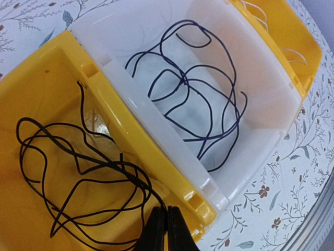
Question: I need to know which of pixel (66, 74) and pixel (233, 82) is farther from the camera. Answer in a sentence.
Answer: Pixel (233, 82) is further away.

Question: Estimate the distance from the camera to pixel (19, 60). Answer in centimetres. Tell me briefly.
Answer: Somewhere near 14.2 cm.

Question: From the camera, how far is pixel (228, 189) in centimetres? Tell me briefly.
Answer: Maybe 13.3 cm.

